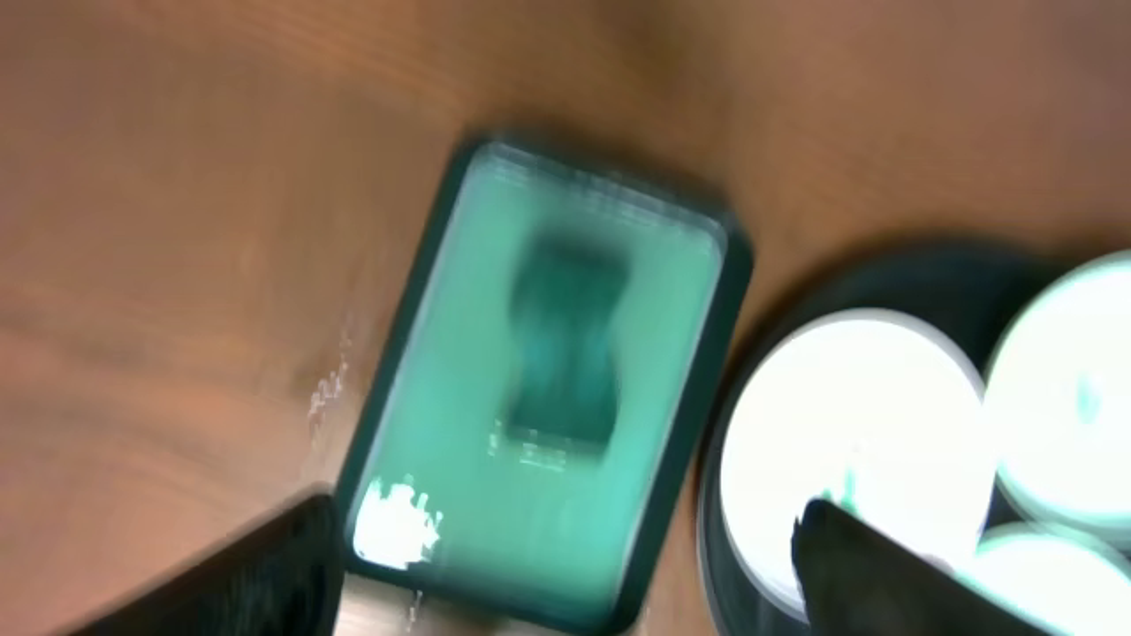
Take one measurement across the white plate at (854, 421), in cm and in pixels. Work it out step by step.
Actual size: about 18.5 cm
Opposite edges: (722, 501), (980, 409)
Size in pixels = sqrt((980 - 722)^2 + (501 - 409)^2) = 274 px
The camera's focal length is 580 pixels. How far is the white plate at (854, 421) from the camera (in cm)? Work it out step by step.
Depth = focal length * actual size / size in pixels = 580 * 18.5 / 274 = 39.2 cm
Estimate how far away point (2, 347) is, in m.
0.33
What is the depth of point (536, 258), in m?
0.36
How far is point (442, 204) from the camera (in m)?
0.35
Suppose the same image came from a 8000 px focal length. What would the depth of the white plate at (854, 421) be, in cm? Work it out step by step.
Depth = focal length * actual size / size in pixels = 8000 * 18.5 / 274 = 540.1 cm
